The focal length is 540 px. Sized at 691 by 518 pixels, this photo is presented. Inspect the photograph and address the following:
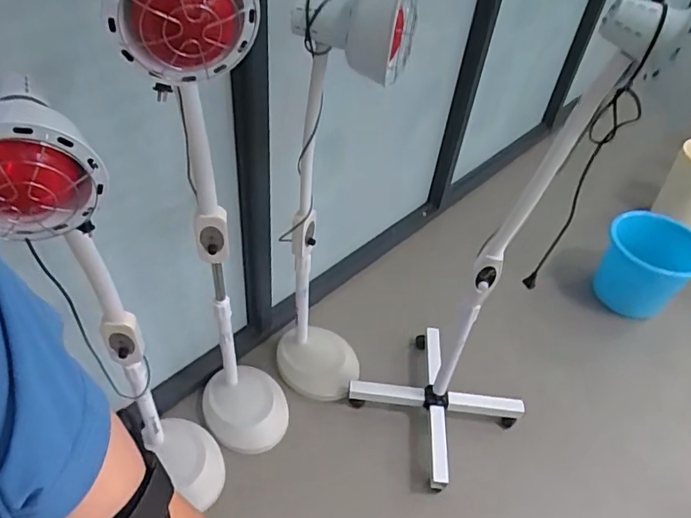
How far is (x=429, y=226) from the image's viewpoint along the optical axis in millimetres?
2088

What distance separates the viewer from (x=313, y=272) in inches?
71.90

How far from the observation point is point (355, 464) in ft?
5.157

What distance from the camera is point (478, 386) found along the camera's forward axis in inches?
64.64

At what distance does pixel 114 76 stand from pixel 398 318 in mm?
1178

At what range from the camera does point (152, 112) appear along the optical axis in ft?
3.412

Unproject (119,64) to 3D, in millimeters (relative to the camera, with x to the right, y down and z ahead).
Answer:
(-412, -354, 964)

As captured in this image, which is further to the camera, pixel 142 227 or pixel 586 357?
pixel 586 357

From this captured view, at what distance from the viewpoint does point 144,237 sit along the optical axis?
136.1 centimetres

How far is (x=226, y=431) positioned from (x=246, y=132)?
83.7 cm

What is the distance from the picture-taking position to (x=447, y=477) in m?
1.457

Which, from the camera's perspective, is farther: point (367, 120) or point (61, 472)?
point (367, 120)

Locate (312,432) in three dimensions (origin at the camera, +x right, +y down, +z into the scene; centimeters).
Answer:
(-10.3, 52.4, 162.9)

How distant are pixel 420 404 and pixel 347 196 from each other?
64.0cm

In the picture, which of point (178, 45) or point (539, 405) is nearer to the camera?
point (178, 45)

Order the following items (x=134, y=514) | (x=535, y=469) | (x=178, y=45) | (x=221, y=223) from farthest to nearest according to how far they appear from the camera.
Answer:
(x=535, y=469) > (x=221, y=223) > (x=178, y=45) > (x=134, y=514)

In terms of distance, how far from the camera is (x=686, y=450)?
62.52 inches

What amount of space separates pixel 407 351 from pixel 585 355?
1.794 feet

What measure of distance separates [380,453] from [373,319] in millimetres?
462

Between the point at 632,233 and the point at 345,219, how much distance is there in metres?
0.884

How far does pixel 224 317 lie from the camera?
4.461ft

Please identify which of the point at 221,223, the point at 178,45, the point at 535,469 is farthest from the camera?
the point at 535,469

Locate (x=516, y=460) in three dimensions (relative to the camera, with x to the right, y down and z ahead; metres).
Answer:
(0.489, 0.579, 1.577)
